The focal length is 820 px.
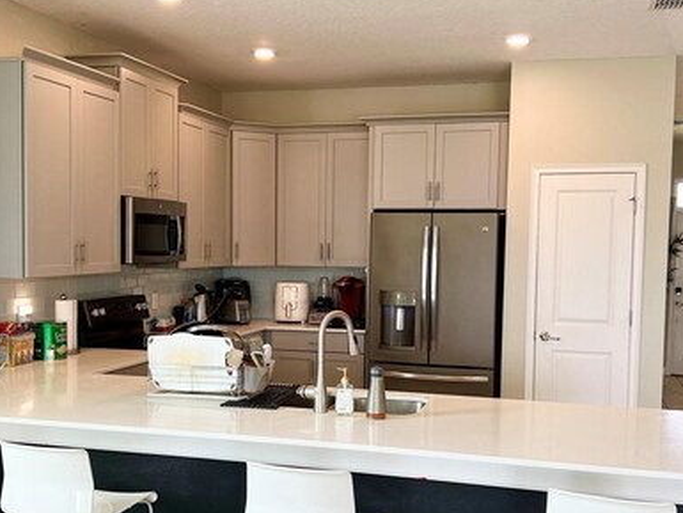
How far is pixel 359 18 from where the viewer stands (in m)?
4.46

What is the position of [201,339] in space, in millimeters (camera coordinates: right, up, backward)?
(-555, -331, -3215)

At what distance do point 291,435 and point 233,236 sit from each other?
12.2ft

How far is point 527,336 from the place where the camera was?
5.42 meters

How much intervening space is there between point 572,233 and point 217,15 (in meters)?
2.61

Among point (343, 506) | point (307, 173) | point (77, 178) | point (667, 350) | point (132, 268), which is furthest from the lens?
point (667, 350)

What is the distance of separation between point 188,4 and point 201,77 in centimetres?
190

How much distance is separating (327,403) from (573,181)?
2.87 meters

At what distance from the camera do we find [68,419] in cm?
281

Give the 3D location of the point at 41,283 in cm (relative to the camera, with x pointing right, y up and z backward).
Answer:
(-163, -15, -443)

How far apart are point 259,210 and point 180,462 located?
3435 millimetres

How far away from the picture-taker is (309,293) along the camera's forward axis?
6.47 m

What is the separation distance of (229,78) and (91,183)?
214cm

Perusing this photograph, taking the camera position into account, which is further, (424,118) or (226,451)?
(424,118)

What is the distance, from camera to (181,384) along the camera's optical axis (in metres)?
3.18

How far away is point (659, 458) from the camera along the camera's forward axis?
7.95 feet

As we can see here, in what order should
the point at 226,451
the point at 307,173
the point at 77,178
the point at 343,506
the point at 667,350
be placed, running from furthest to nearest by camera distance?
the point at 667,350, the point at 307,173, the point at 77,178, the point at 226,451, the point at 343,506

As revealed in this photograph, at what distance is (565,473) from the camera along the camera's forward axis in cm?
259

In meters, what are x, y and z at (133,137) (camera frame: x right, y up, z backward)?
(-1.20, 0.68, -4.75)

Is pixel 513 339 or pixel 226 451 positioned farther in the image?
pixel 513 339

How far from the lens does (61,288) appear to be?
4595 millimetres

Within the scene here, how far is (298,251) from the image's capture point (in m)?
6.30

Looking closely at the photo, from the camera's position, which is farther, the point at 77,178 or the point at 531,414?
the point at 77,178
